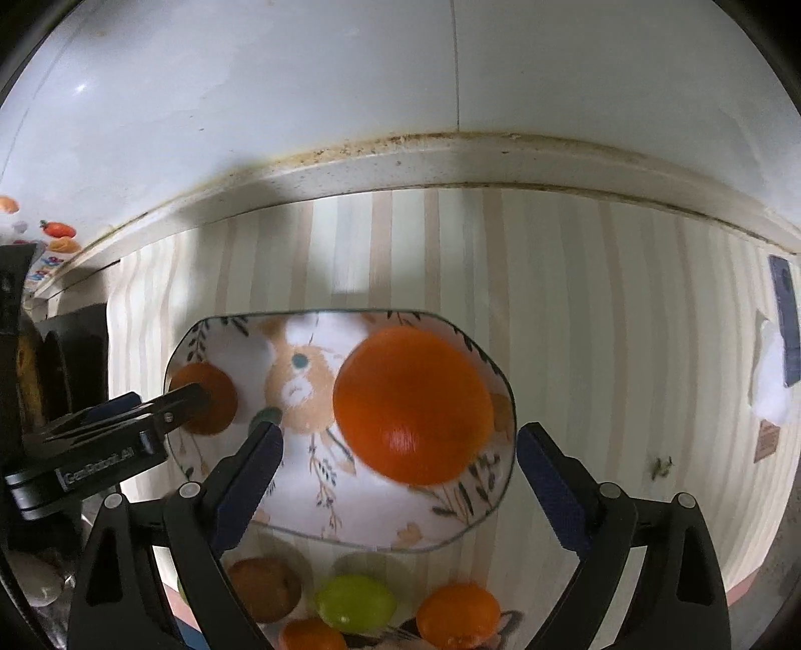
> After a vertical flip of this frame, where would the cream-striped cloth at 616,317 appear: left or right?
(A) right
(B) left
A
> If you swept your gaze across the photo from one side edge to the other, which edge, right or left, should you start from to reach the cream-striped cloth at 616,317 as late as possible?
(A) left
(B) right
A
